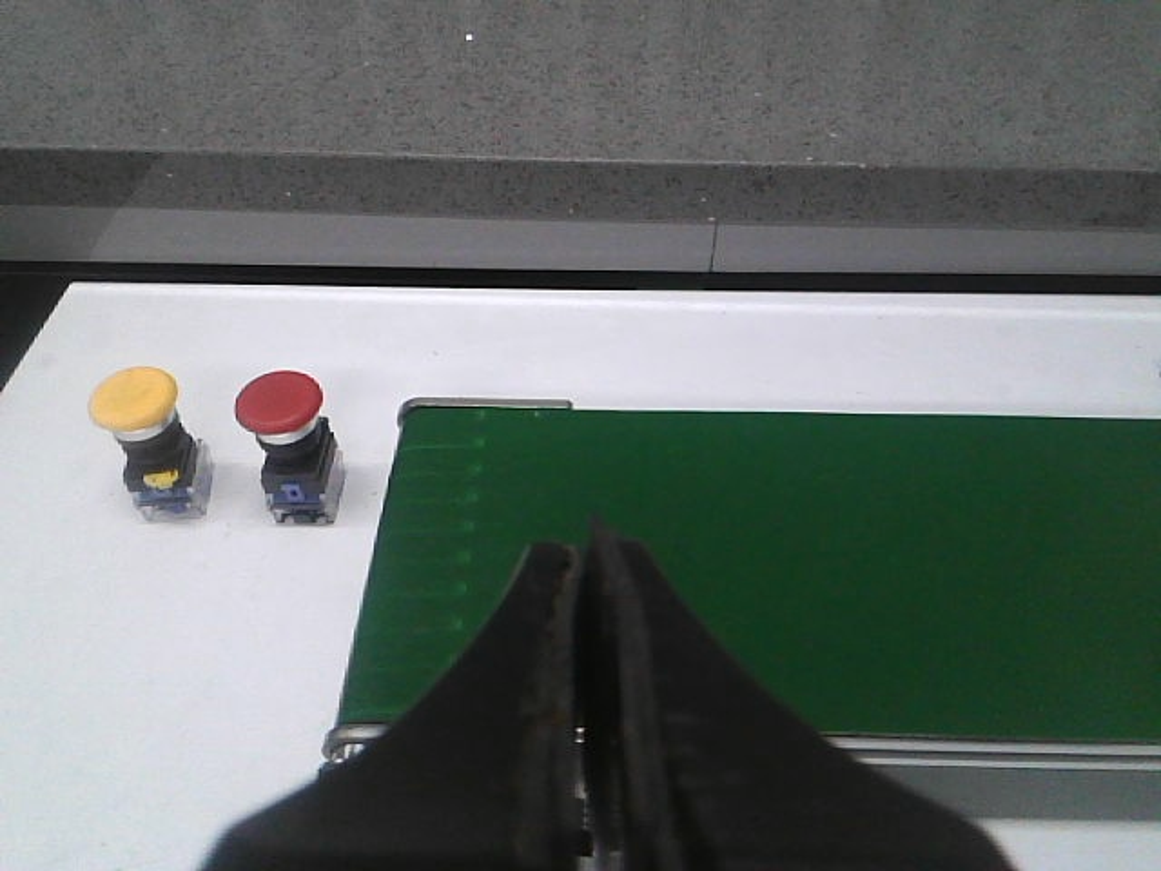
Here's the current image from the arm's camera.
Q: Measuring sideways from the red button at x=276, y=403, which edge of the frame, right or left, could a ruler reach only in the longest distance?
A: right
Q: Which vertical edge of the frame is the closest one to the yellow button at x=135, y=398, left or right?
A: left
